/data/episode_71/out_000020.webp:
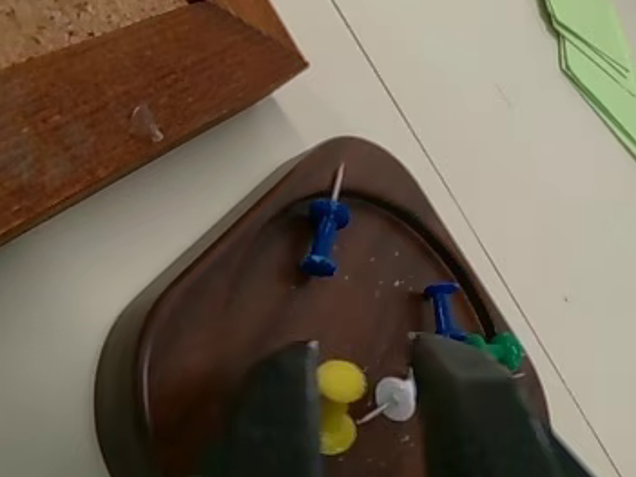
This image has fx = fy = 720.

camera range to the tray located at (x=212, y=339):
11.0 centimeters
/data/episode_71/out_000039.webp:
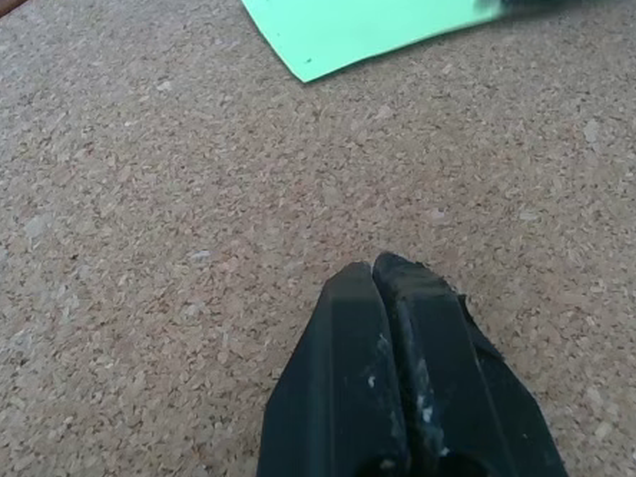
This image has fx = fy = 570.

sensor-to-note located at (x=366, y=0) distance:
17.7 centimeters
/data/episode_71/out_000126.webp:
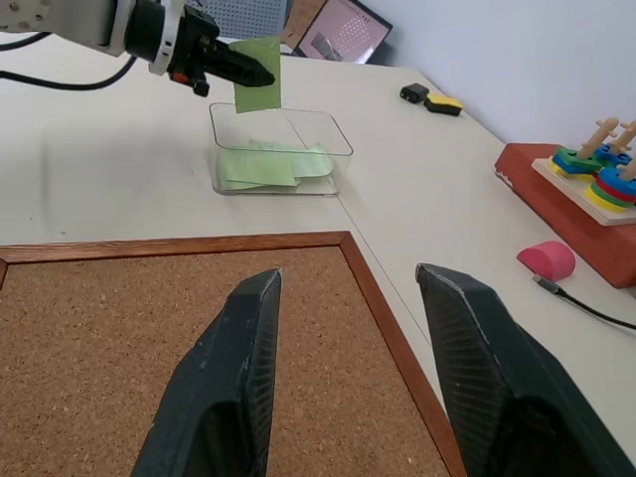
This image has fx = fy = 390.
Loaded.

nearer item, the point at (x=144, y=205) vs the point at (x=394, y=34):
the point at (x=144, y=205)
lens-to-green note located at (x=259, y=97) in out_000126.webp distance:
40.4 centimeters
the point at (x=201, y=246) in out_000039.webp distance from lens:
11.8 centimeters
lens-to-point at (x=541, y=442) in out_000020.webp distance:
7.1 centimeters
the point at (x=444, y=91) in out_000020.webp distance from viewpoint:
22.5 centimeters
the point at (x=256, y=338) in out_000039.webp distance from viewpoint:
10.3 centimeters
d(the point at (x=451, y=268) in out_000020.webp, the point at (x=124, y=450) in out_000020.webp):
9.8 centimeters
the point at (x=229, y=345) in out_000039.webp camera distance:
10.3 centimeters
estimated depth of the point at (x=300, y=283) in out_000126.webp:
31.7 centimeters
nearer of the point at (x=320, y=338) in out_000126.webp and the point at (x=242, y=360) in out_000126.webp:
the point at (x=242, y=360) in out_000126.webp
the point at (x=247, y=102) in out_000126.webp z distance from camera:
40.5 centimeters
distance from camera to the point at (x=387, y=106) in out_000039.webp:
14.4 centimeters
